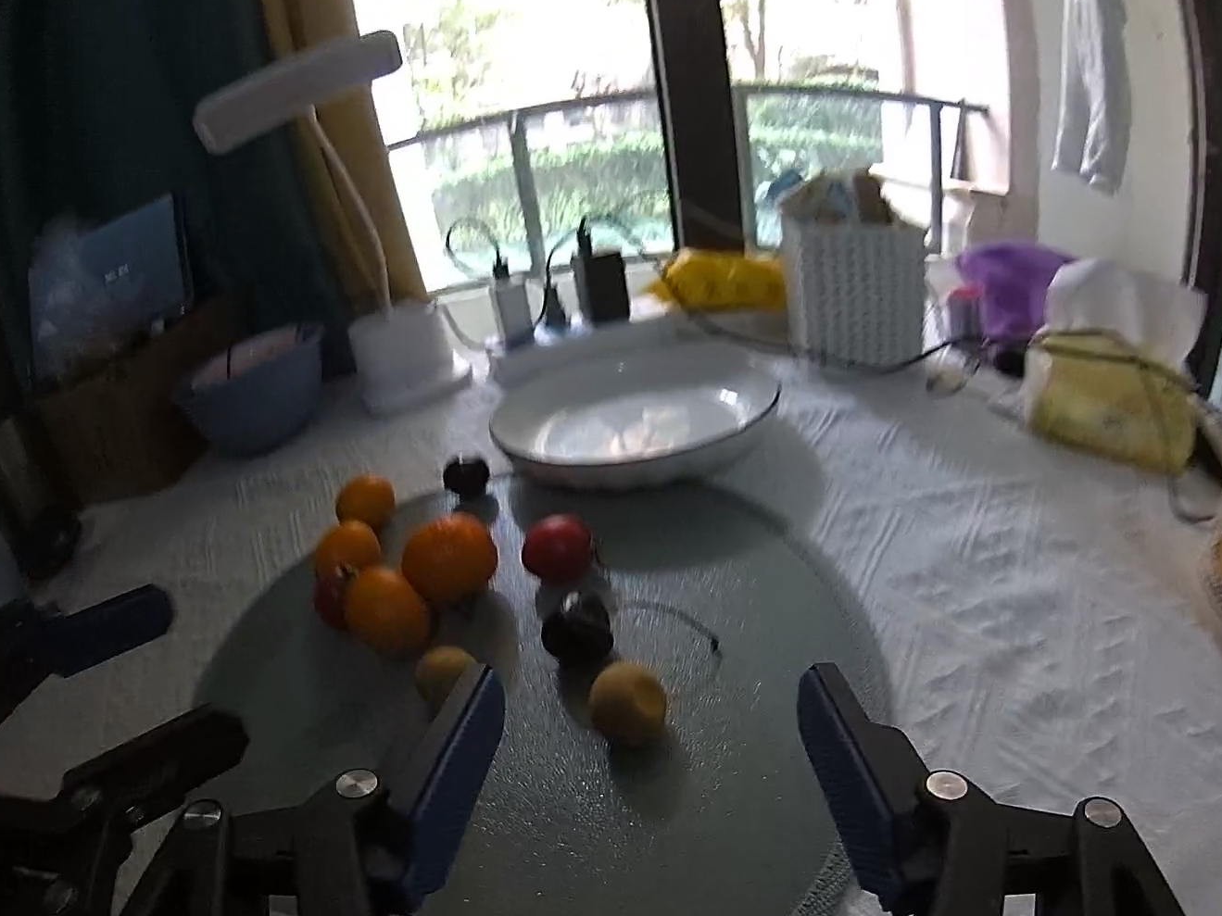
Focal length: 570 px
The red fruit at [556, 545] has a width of 32 mm.
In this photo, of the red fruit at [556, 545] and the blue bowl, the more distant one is the blue bowl.
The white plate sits 366 mm from the camera.
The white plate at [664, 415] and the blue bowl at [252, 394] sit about 339 mm from each other.
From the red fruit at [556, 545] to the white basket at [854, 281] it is 279 mm.
